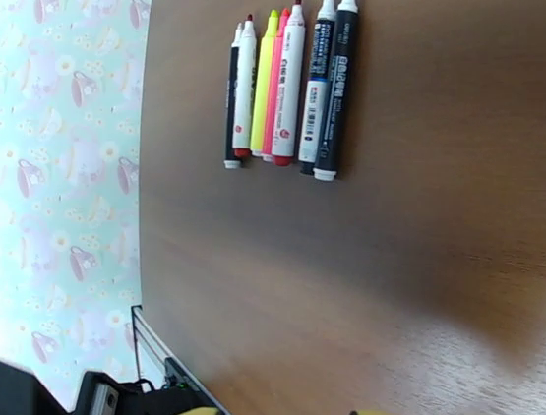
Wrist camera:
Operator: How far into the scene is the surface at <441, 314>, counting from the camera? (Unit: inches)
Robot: It's about 8.1in away.
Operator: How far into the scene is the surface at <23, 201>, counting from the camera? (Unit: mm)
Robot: It's 635mm away.
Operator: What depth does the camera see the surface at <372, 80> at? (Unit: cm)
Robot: The depth is 24.1cm.
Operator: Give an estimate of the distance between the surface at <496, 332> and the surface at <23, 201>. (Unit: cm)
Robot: I get 72.4cm.
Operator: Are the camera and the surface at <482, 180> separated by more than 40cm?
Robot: No.
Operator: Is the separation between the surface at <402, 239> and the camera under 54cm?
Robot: Yes.
